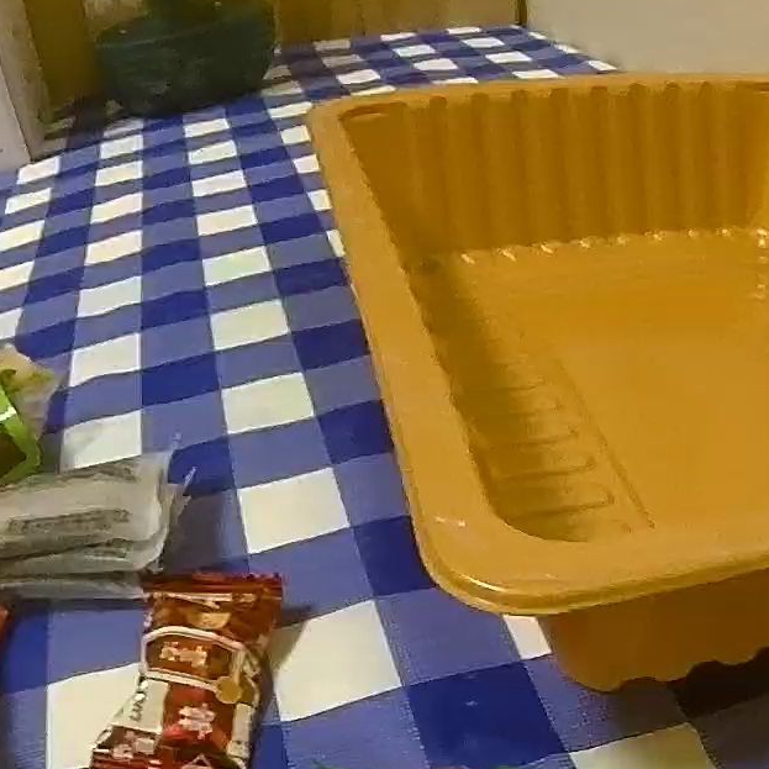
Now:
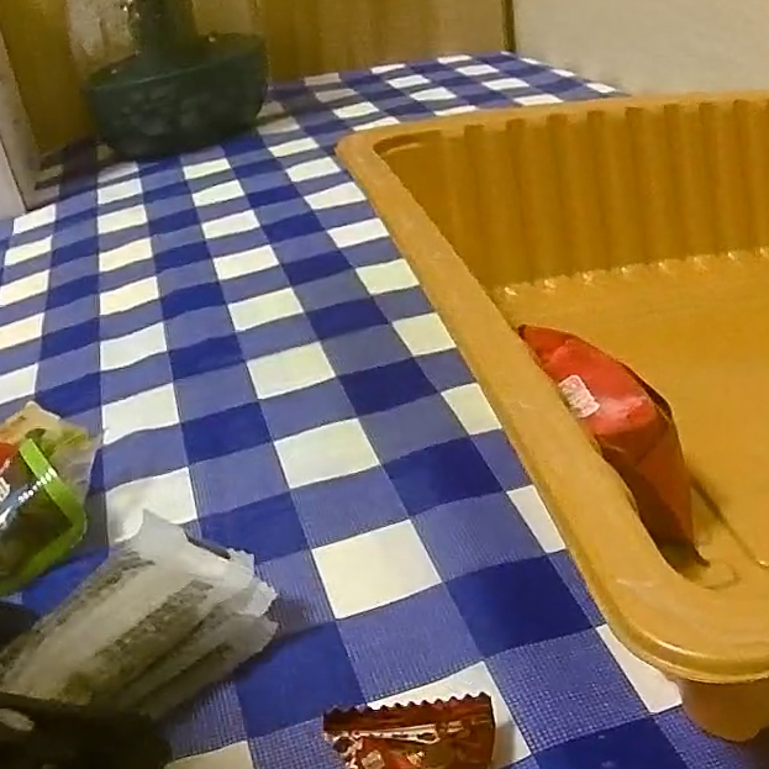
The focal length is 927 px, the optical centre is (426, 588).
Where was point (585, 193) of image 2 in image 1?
[546, 167]
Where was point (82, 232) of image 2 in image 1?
[80, 185]
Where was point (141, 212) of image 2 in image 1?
[137, 168]
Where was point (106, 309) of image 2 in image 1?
[91, 259]
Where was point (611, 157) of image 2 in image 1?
[576, 133]
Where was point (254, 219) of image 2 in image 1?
[242, 179]
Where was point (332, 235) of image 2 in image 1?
[312, 197]
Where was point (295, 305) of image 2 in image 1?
[264, 263]
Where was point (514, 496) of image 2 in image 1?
hidden
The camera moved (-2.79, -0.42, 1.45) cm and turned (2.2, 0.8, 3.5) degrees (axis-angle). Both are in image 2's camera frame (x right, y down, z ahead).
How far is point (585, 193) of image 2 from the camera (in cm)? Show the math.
Match in image 1: (546, 167)
Lens distortion: too large to triangulate
Depth by eye ≈ 32.6 cm
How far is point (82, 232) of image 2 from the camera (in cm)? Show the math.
Match in image 1: (80, 185)
Lens distortion: too large to triangulate
Depth by eye ≈ 46.1 cm
